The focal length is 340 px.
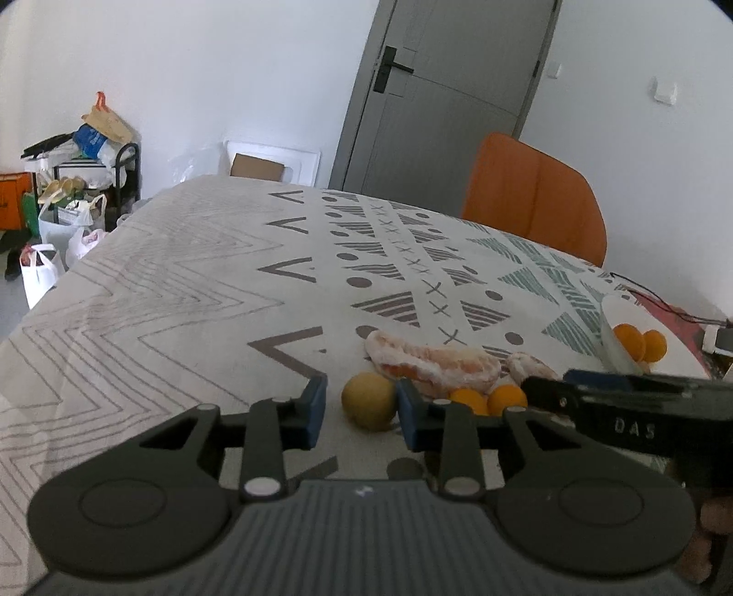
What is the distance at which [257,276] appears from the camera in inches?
9.20

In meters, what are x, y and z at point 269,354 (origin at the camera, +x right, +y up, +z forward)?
(-0.051, -0.026, 0.178)

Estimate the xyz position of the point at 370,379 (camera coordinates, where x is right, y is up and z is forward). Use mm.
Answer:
(3, -33, 150)

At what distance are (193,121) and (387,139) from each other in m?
0.940

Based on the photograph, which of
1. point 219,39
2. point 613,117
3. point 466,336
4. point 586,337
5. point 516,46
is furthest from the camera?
point 516,46

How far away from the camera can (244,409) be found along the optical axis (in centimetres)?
14.7

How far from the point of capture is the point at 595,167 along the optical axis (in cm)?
102.8

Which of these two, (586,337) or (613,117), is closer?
(586,337)

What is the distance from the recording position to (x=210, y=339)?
0.174 metres

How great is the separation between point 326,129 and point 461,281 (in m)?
1.409

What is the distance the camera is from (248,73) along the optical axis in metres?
1.210

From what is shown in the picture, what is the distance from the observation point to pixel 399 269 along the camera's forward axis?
28.9cm

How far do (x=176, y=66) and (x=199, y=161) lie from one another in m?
0.534

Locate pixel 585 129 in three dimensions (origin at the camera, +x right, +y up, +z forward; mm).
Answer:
(923, 735, 1058)

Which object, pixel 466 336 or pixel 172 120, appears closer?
pixel 466 336

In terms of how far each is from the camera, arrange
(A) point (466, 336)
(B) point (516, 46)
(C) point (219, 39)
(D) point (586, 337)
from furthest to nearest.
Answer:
(B) point (516, 46)
(C) point (219, 39)
(D) point (586, 337)
(A) point (466, 336)

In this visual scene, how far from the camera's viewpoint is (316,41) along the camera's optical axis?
1162 mm

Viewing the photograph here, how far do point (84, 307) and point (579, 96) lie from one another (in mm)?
1714

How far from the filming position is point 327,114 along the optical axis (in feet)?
4.543

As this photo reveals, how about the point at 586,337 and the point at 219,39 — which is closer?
the point at 586,337

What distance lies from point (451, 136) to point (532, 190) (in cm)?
93.6

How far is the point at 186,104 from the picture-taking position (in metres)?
1.235

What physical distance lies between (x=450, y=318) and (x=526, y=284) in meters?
0.149
